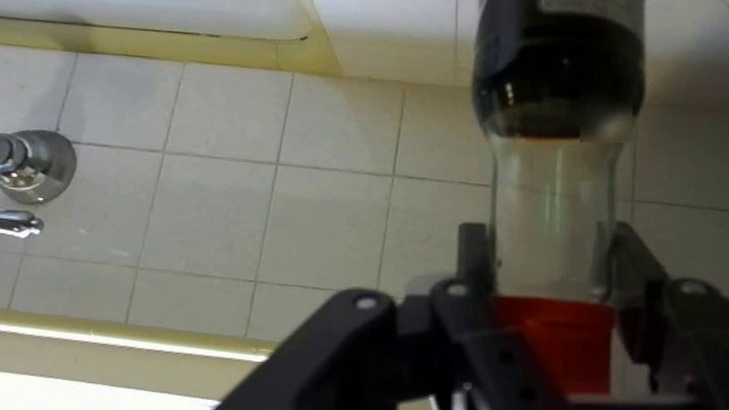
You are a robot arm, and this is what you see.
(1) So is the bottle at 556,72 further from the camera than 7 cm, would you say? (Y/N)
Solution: Y
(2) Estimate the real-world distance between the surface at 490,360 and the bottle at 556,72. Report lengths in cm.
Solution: 8.2
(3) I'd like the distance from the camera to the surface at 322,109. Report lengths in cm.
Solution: 56.7
